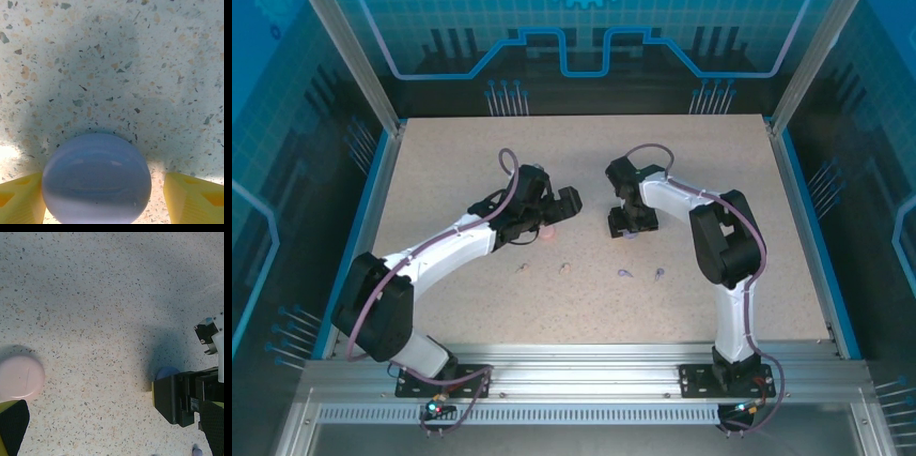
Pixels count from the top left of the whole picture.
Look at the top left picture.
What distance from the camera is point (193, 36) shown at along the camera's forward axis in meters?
0.077

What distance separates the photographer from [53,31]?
73 mm

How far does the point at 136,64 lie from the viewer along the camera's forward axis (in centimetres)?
7.9

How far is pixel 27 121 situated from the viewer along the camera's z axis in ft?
0.274

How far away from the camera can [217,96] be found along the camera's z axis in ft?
0.283

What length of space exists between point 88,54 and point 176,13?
38mm

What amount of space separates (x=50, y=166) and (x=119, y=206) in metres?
0.034

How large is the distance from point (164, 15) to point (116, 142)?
2.17 inches

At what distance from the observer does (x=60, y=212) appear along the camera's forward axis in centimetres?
7.7

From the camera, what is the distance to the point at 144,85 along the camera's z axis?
0.082m

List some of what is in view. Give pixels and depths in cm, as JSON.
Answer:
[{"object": "round pale purple charging case", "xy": [96, 179], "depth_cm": 7.4}]

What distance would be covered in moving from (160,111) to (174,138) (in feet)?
0.054

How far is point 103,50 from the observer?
0.076m

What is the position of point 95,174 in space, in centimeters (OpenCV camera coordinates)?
(-0.7, 2.5, 7.3)

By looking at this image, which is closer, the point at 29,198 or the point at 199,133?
the point at 29,198

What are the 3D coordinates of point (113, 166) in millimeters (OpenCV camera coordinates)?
(0, 22, 73)
